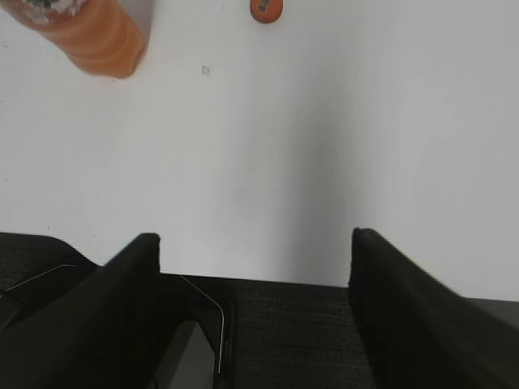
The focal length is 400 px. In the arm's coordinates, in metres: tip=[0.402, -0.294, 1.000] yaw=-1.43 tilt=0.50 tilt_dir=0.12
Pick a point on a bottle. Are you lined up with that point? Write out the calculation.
Bottle: at (94, 32)
Going straight down, the gripper lands at: (250, 227)
Gap right in the picture ≈ -0.103 m
Gap up in the picture ≈ 0.135 m
Picture right, in the arm's axes = (cos(yaw), sin(yaw)) = (cos(-1.43), sin(-1.43)) = (0.140, -0.990)
Picture up, in the arm's axes = (-sin(yaw), cos(yaw)) = (0.990, 0.140)
Move = gap right × picture right + gap up × picture up = -0.103 × (0.140, -0.990) + 0.135 × (0.990, 0.140) = (0.119, 0.121) m
New position = tip + move = (0.402, -0.294) + (0.119, 0.121) = (0.521, -0.173) m
Length of the move = √(0.119² + 0.121²) = 0.170 m
Lined up (within 0.02 m)? 0.170 ≥ 0.02, so no
